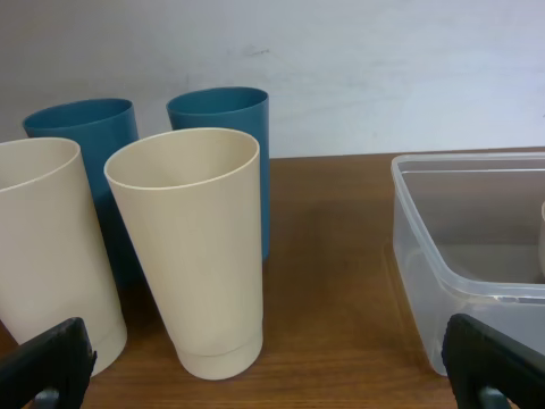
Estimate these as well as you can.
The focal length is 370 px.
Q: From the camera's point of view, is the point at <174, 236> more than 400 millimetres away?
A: no
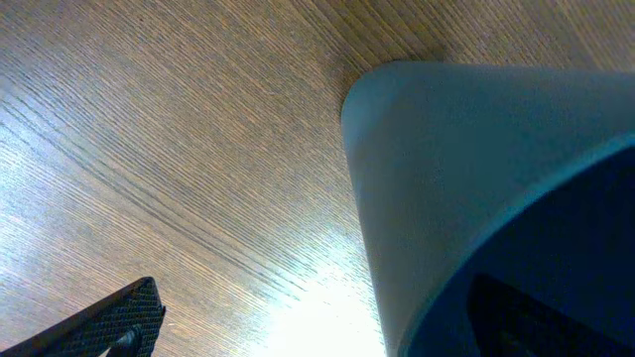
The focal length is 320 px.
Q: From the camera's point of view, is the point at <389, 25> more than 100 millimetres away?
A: yes
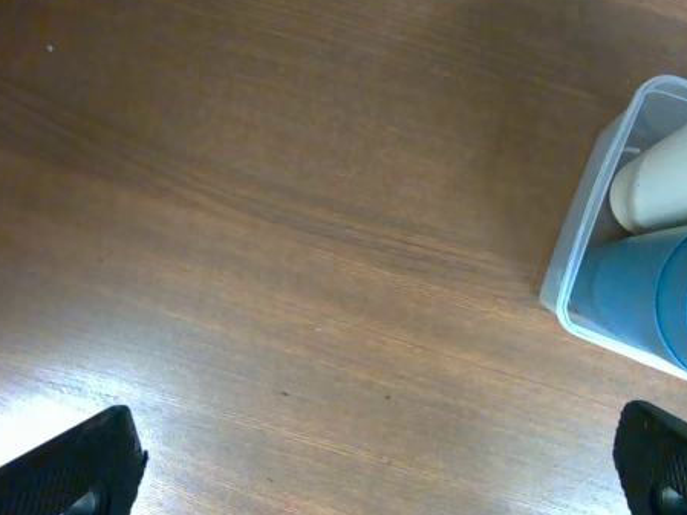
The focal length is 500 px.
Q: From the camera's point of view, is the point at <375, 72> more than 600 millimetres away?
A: no
